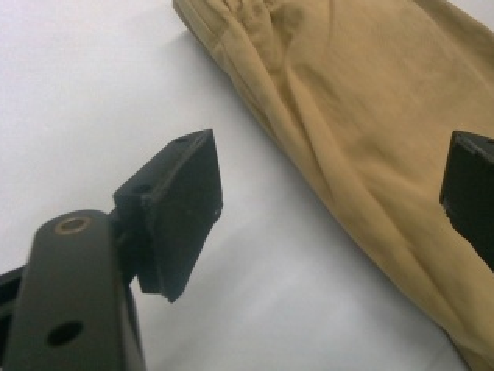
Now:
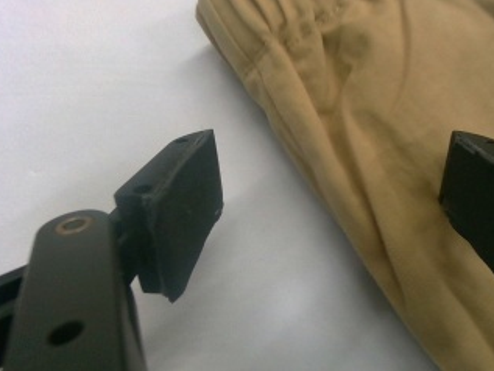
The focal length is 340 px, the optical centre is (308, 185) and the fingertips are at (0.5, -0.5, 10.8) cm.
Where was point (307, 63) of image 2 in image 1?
[259, 34]
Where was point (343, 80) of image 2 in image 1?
[287, 46]
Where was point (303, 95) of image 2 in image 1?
[256, 57]
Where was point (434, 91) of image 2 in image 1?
[352, 48]
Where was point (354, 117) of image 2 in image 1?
[295, 71]
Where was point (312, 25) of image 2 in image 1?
[262, 6]
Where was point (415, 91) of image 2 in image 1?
[338, 48]
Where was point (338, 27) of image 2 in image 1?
[281, 6]
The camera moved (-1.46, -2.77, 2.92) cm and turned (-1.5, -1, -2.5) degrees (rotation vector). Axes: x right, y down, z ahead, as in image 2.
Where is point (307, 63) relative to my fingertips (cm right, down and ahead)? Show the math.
Match in image 1: (259, 34)
Lens distortion: small
Without the rotation = (259, 34) rotated by (1.5, 1, 2.5) degrees = (271, 22)
Parallax in y = 22 − 63 = -41 px
Pixels from centre = 22 − 185 = -163 px
Depth = (focal length × move down − pixels from centre × move ahead) ÷ parallax = (340 × (-2.77) − (-163) × 2.92) ÷ (-41) = (-941.8 − (-475.96)) ÷ (-41) = -465.84 ÷ (-41) = 11.4 cm
Right of the camera = (x − centre x) × depth ÷ focal length = (307 − 308) × 11.4 ÷ 340 = 0.0 cm
Down from the camera = (y − centre y) × depth ÷ focal length = (63 − 185) × 11.4 ÷ 340 = -4.1 cm
From the fingertips = (right, down, depth) − fingertips = (0.0, -4.1, 11.4) − (0.5, -0.5, 10.8) = (-0.5, -3.6, 0.6) cm
Is that point where the fingertips would close? no
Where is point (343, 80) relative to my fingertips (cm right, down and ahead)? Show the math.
Match in image 1: (287, 46)
Lens distortion: small
Without the rotation = (287, 46) rotated by (1.5, 1, 2.5) degrees = (299, 35)
Parallax in y = 35 − 80 = -45 px
Pixels from centre = 35 − 185 = -150 px
Depth = (focal length × move down − pixels from centre × move ahead) ÷ parallax = (340 × (-2.77) − (-150) × 2.92) ÷ (-45) = (-941.8 − (-438)) ÷ (-45) = -503.8 ÷ (-45) = 11.2 cm
Right of the camera = (x − centre x) × depth ÷ focal length = (343 − 308) × 11.2 ÷ 340 = 1.2 cm
Down from the camera = (y − centre y) × depth ÷ focal length = (80 − 185) × 11.2 ÷ 340 = -3.5 cm
From the fingertips = (right, down, depth) − fingertips = (1.2, -3.5, 11.2) − (0.5, -0.5, 10.8) = (0.7, -3.0, 0.4) cm
Is that point where the fingertips would close? no
